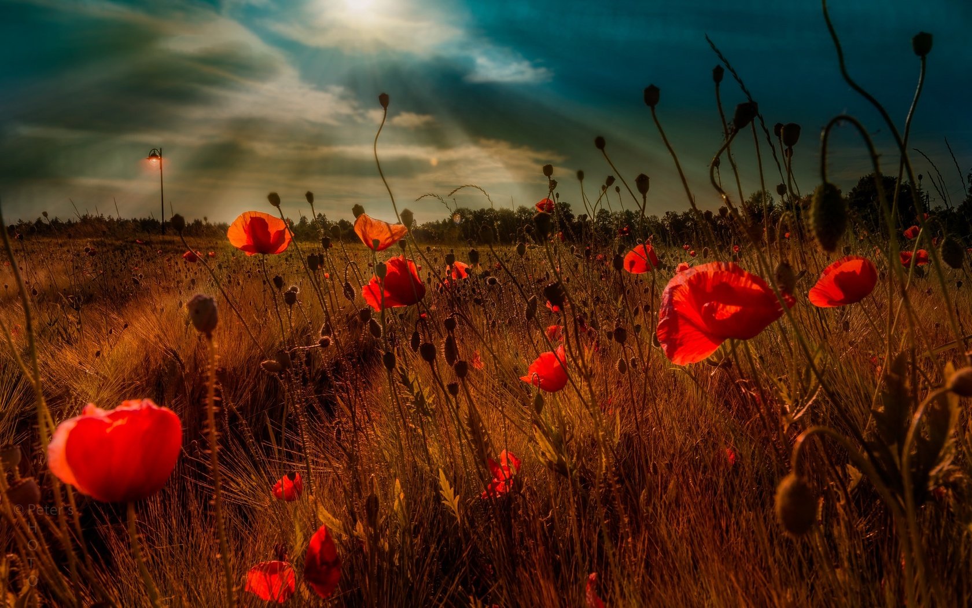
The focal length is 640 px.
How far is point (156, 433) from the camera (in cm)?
24.1
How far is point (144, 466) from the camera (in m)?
0.240
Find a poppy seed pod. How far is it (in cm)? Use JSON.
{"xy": [828, 216], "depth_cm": 21.7}
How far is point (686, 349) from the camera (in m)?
0.334
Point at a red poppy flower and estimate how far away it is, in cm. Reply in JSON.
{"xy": [713, 310], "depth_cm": 30.1}
